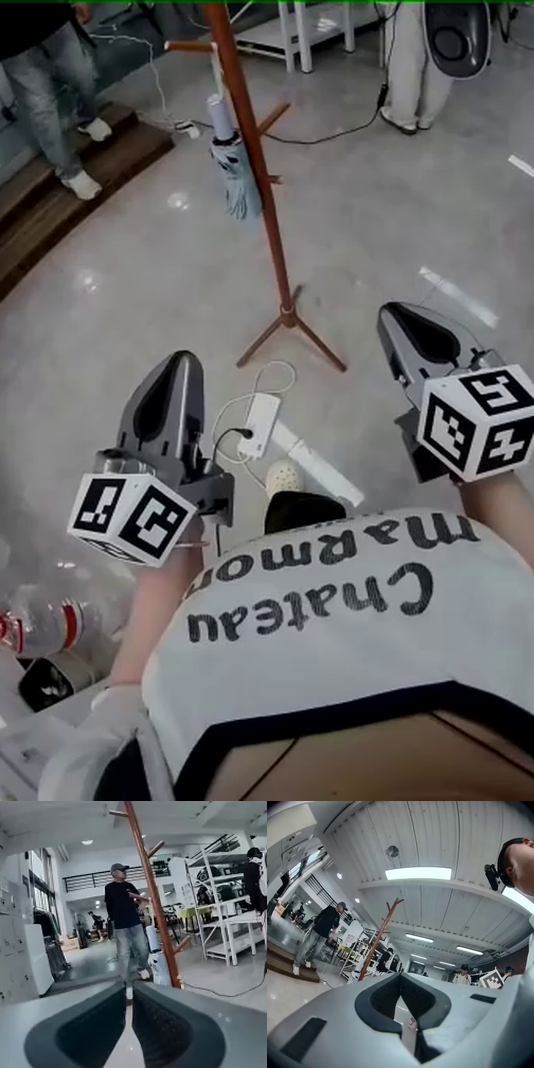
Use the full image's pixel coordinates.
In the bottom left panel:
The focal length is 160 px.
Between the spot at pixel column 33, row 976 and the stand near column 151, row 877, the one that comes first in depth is the stand near column 151, row 877.
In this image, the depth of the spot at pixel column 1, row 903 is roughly one hundred forty-three centimetres.
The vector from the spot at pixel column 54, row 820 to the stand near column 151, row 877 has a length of two hundred fifty-six centimetres.
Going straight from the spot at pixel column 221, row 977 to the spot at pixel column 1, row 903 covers two hundred ninety-three centimetres.
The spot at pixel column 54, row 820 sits two hundred two centimetres from the camera.
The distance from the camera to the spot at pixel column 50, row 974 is two hundred fifty-three centimetres.
